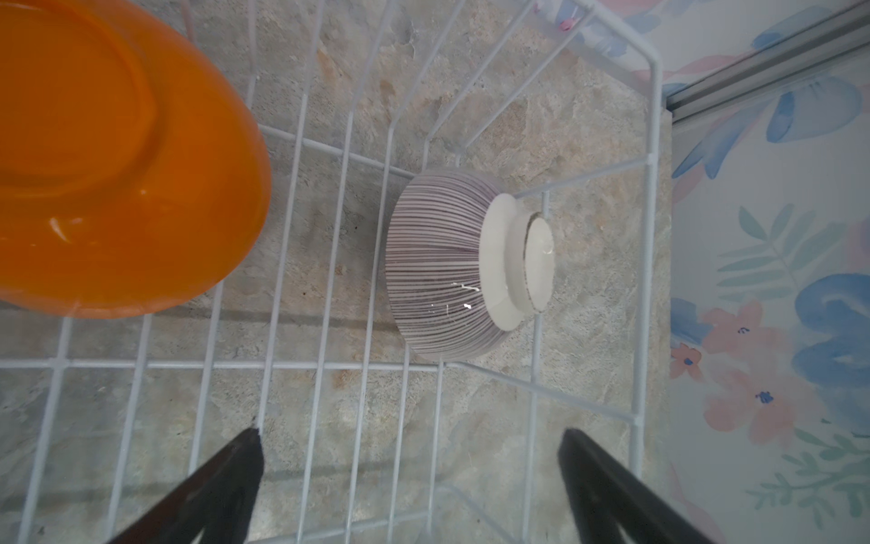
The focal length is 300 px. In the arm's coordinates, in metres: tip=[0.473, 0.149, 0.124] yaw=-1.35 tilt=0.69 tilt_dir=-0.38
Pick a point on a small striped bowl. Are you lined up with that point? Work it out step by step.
Small striped bowl: at (442, 263)
Spot straight below the gripper: (335, 373)
Offset right in the image ≈ 0.033 m
Offset up in the image ≈ 0.057 m
Image right, in the arm's axes = (cos(yaw), sin(yaw)) = (cos(-1.35), sin(-1.35)) = (0.219, -0.976)
Image up, in the arm's axes = (-sin(yaw), cos(yaw)) = (0.976, 0.219)
Move = offset right · image right + offset up · image up = 0.033 · (0.219, -0.976) + 0.057 · (0.976, 0.219) = (0.063, -0.020) m
New position = tip + move = (0.473, 0.149) + (0.063, -0.020) = (0.536, 0.129) m
Length of the move = √(0.063² + (-0.020)²) = 0.066 m
Lined up (within 0.02 m)? 0.066 ≥ 0.02, so no
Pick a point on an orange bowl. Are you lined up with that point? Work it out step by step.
Orange bowl: at (118, 164)
Spot straight below the gripper: (335, 373)
Offset right in the image ≈ -0.081 m
Offset up in the image ≈ 0.080 m
Image right, in the arm's axes = (cos(yaw), sin(yaw)) = (cos(-1.35), sin(-1.35)) = (0.219, -0.976)
Image up, in the arm's axes = (-sin(yaw), cos(yaw)) = (0.976, 0.219)
Move = offset right · image right + offset up · image up = -0.081 · (0.219, -0.976) + 0.080 · (0.976, 0.219) = (0.060, 0.097) m
New position = tip + move = (0.473, 0.149) + (0.060, 0.097) = (0.533, 0.246) m
Length of the move = √(0.060² + 0.097²) = 0.114 m
Lined up (within 0.02 m)? 0.114 ≥ 0.02, so no
